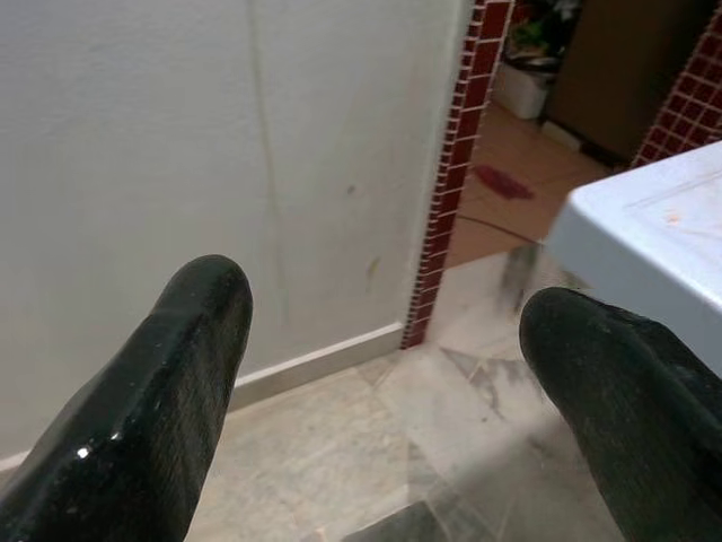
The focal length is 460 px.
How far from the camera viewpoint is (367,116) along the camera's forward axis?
67.3 cm

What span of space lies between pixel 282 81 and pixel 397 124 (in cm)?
19.9

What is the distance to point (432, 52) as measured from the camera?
25.68 inches

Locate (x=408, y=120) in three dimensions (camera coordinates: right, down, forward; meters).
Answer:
(0.070, -0.234, 0.712)

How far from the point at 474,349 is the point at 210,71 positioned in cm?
84.5

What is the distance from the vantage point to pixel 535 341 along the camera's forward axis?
101mm

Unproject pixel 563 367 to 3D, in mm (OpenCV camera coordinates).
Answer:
(39, 19, 89)

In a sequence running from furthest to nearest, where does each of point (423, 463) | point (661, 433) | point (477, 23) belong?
point (423, 463), point (477, 23), point (661, 433)

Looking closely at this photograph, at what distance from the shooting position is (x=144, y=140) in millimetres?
551

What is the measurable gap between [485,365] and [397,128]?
2.047 ft

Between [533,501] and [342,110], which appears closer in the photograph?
[342,110]

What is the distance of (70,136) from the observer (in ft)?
1.672

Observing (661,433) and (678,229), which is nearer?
(661,433)

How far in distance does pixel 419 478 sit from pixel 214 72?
773 millimetres

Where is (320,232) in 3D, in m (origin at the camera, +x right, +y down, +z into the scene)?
(-0.073, -0.065, 0.775)

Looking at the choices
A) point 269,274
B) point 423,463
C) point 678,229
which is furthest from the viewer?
point 423,463

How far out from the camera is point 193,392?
0.069 meters

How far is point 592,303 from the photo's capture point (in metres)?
0.090

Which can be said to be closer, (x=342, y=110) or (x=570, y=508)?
(x=342, y=110)

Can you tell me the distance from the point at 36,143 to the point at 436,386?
0.843 meters

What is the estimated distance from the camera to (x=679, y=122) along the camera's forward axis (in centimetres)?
125.1

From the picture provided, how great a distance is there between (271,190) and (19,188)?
301 millimetres

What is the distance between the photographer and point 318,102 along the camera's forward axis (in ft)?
2.048
